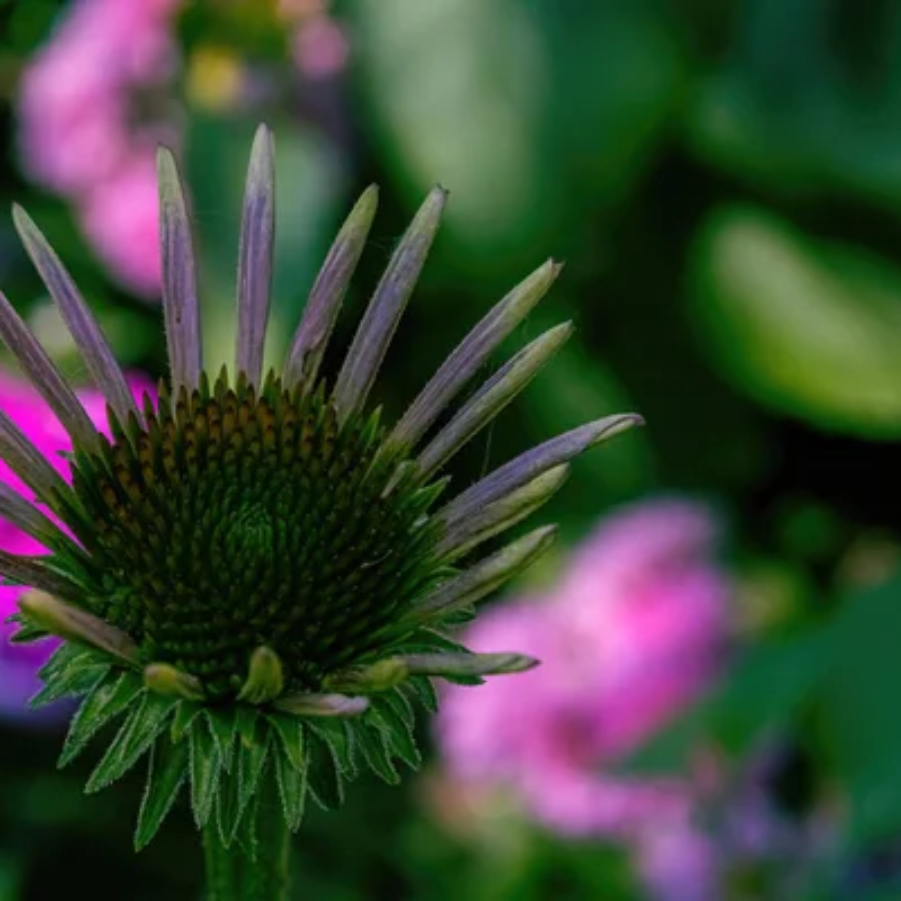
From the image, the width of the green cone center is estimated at 2.5 cm.
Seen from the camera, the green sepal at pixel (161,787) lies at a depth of 19.5 cm.
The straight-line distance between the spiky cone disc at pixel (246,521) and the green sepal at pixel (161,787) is 2.3 cm.
